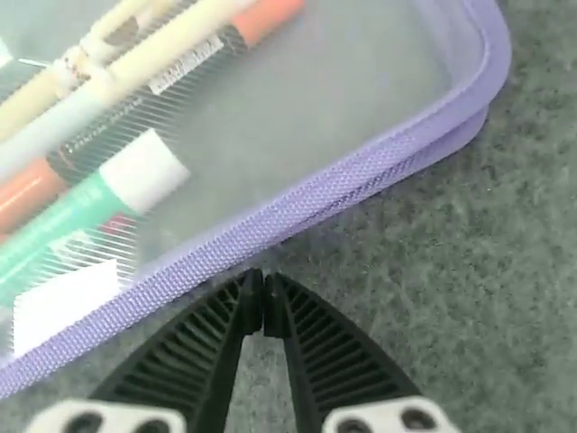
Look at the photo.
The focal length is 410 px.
The point at (431, 211) appears at a camera distance of 13 cm.
Seen from the camera, the point at (499, 75) lies at a depth of 12 cm.
The z-distance from the camera to the point at (199, 81) is 14 cm.
The point at (248, 174) and the point at (431, 211) sit about 6 cm from each other.
The vector from the point at (199, 81) to the point at (439, 305) has a length of 11 cm.
